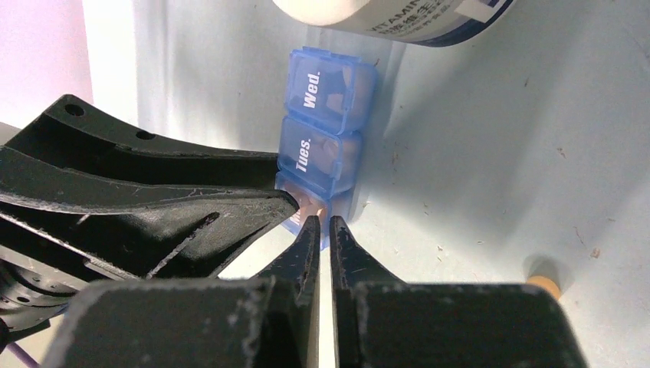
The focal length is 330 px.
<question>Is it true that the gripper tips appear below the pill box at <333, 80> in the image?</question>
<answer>Yes</answer>
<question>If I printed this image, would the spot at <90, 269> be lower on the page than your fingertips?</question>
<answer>Yes</answer>
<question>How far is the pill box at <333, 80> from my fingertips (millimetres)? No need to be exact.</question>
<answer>62 millimeters</answer>
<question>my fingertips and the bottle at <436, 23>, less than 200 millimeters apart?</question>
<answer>Yes</answer>
